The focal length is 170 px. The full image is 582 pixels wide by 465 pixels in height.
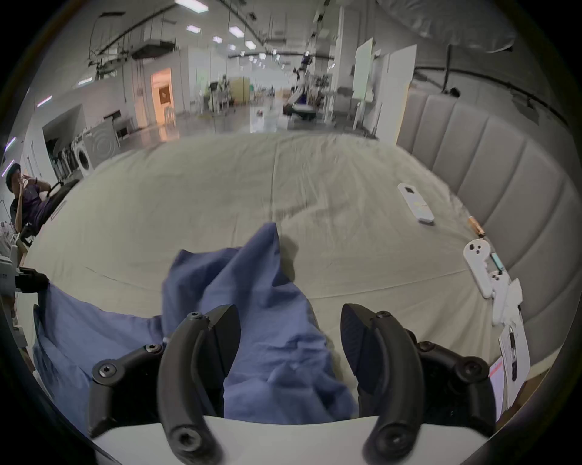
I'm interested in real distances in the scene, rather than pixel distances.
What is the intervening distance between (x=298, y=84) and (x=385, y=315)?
4040 millimetres

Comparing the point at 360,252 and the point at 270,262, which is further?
the point at 360,252

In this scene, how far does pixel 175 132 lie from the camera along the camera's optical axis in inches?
117.70

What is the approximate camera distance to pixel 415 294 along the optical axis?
0.197 meters

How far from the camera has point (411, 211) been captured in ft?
1.071

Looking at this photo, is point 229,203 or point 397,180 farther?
point 397,180

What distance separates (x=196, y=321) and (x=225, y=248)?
15.9cm

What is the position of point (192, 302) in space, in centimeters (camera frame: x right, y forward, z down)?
(-11.9, 17.6, 8.5)

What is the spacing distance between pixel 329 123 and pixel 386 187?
139.56 inches

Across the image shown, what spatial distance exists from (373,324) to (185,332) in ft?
0.299

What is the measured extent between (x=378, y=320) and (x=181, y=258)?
239mm

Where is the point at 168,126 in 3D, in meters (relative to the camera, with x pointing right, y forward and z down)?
(-3.618, 3.595, -3.130)

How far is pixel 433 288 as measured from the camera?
20.2cm

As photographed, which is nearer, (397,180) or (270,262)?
(270,262)

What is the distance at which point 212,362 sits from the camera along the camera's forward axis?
6.2cm

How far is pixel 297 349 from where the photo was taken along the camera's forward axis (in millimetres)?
150

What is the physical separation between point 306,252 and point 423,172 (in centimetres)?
59.6

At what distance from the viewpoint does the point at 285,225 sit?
0.278 meters

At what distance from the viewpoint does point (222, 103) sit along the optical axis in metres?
4.369

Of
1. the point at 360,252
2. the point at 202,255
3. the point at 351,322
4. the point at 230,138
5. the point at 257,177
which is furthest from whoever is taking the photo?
the point at 230,138

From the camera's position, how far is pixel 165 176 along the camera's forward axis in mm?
393

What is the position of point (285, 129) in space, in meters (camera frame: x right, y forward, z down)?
(-0.091, 2.527, -1.715)

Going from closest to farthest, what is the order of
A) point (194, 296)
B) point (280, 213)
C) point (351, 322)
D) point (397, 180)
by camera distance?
point (351, 322), point (194, 296), point (280, 213), point (397, 180)
